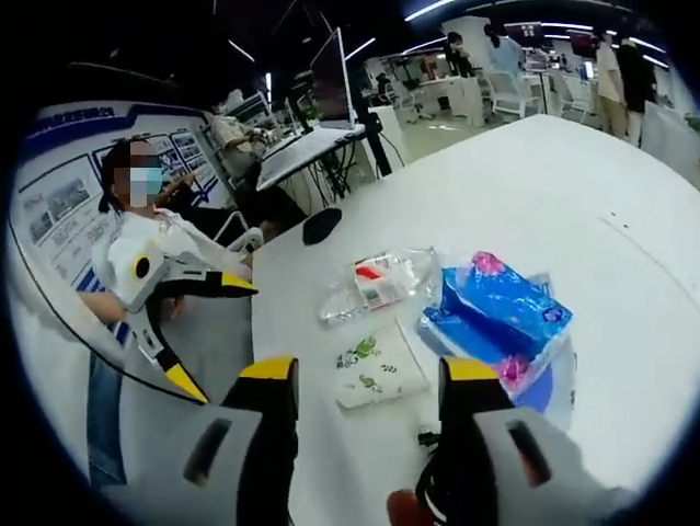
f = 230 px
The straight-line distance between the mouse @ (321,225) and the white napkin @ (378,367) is 35 cm.
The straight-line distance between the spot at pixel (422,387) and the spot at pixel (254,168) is 249 cm.
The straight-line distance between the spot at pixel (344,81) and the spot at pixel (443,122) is 397 cm.
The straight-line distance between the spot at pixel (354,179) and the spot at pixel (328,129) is 183 cm.
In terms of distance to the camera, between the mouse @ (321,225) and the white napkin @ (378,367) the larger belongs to the mouse.
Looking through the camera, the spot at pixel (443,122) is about 329 cm away.
